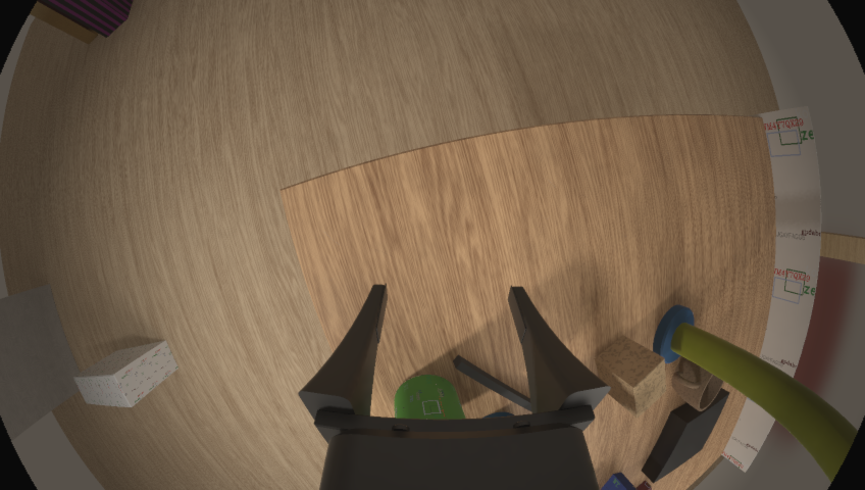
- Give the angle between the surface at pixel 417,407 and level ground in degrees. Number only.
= 90
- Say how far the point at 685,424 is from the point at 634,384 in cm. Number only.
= 31.8
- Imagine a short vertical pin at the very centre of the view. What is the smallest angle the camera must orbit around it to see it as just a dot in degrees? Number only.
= 10
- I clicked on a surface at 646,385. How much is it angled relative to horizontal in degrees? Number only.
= 1
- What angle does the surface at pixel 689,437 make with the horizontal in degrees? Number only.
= 0
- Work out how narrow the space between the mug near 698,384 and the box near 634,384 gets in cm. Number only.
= 10.1
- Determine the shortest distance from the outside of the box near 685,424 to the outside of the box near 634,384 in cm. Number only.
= 24.0
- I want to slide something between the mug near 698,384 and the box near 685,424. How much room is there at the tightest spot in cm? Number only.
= 5.1
